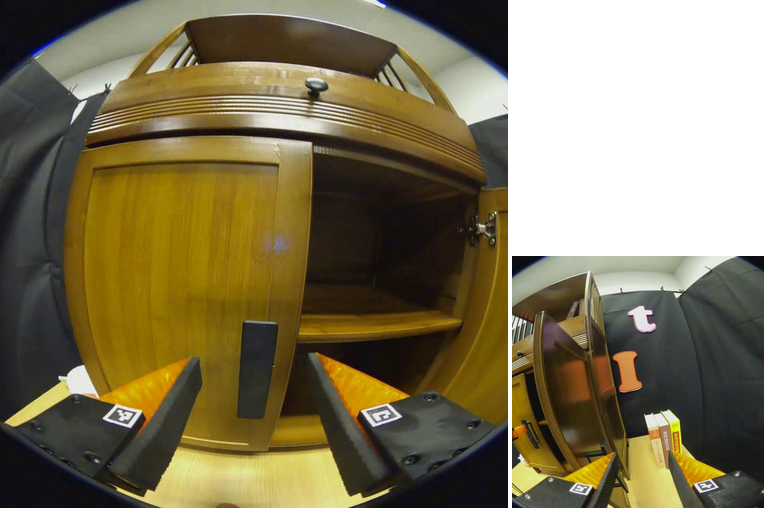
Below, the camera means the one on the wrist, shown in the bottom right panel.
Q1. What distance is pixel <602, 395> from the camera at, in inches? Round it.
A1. Approximately 17 in.

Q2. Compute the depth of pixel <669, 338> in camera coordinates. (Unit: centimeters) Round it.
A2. I'd say 102 cm.

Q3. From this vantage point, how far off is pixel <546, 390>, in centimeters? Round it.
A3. Pixel <546, 390> sits about 11 cm away.

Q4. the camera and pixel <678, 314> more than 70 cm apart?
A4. Yes

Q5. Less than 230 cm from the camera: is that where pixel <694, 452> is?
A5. Yes

